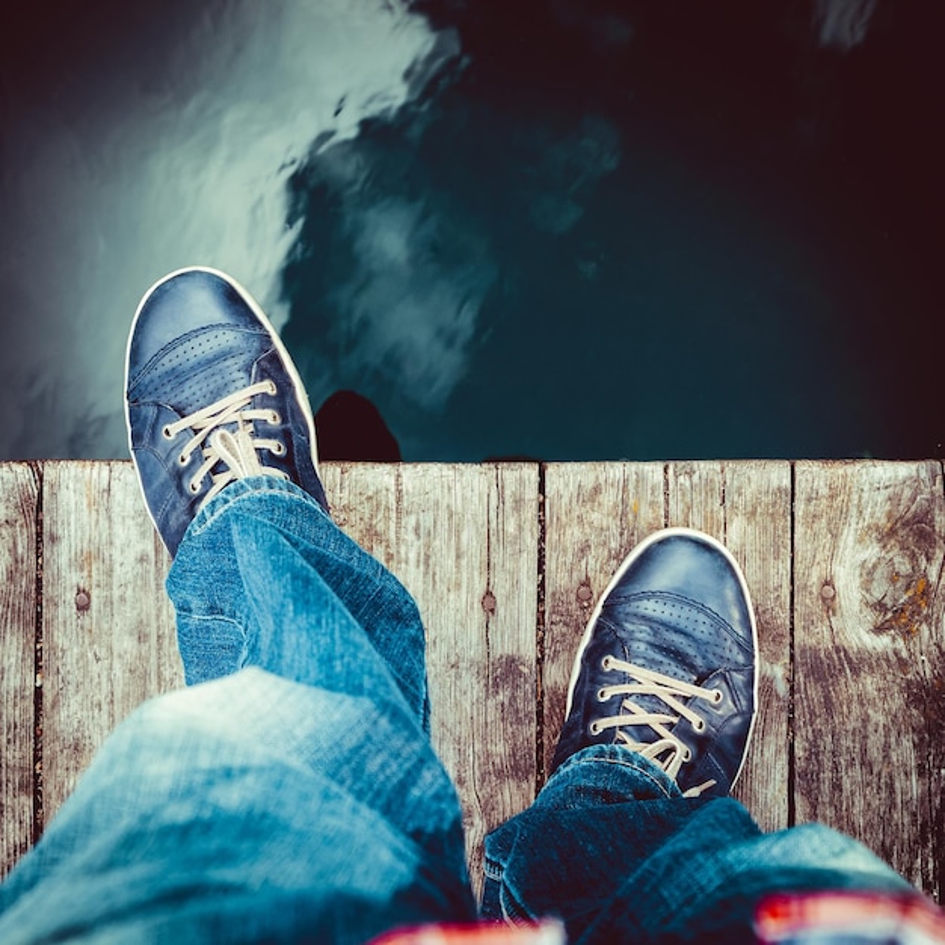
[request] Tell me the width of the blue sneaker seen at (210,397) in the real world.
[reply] ~4.3 inches
